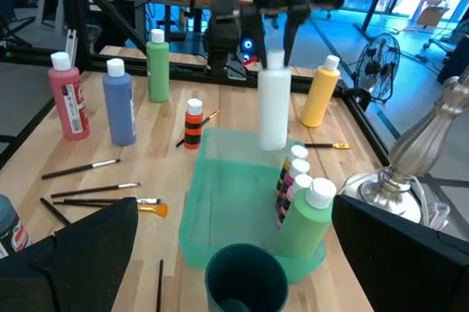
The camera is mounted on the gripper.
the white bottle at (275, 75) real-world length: 16 cm
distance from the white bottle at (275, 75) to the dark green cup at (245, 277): 28 cm
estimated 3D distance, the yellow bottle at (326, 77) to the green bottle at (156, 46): 37 cm
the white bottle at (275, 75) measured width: 5 cm
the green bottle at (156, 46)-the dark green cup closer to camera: the dark green cup
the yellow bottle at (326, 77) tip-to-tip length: 17 cm
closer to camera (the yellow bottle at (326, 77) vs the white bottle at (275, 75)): the white bottle
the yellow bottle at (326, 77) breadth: 5 cm
